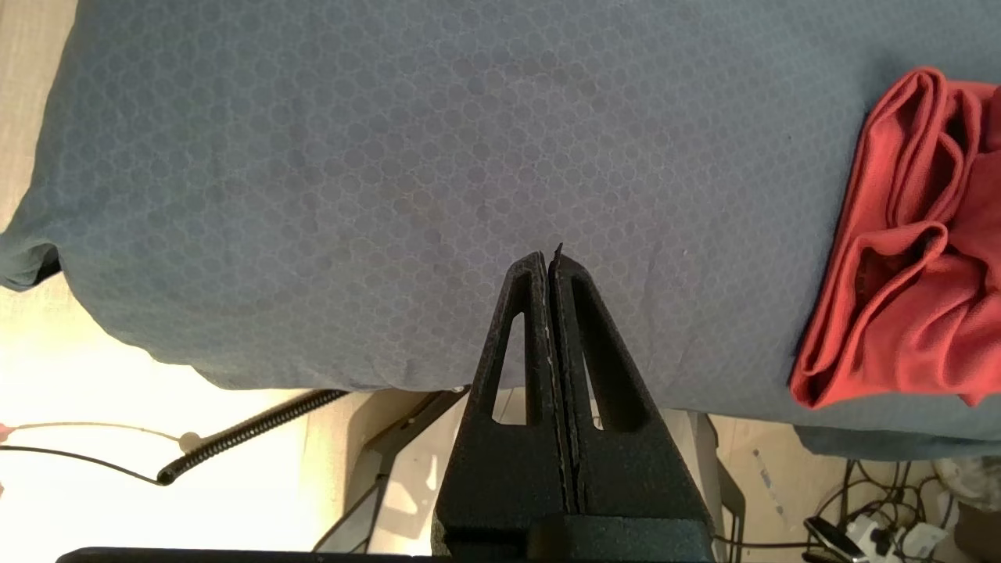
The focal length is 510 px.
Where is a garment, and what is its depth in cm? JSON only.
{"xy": [916, 289], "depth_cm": 25.7}
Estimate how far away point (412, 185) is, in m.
0.190
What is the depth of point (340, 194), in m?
0.184
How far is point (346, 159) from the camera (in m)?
0.181
